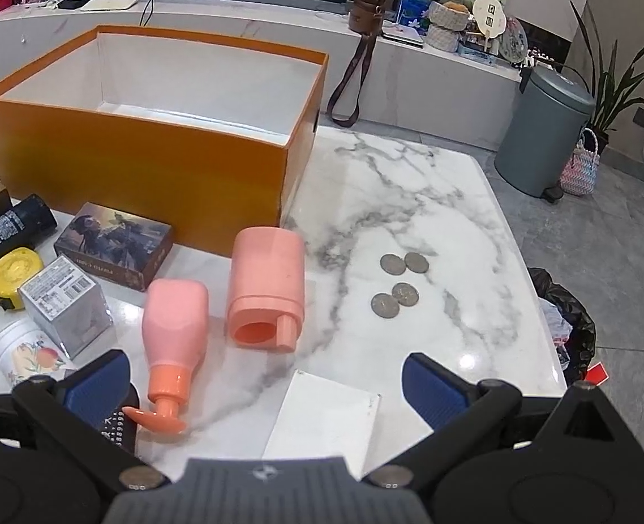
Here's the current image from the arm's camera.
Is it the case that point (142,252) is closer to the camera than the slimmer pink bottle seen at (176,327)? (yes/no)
no

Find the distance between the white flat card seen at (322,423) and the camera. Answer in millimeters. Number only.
235

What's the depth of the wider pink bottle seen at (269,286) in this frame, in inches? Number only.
10.6

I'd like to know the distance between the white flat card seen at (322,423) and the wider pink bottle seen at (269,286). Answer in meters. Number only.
0.092

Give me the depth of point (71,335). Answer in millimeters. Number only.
241

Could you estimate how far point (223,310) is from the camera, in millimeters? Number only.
308

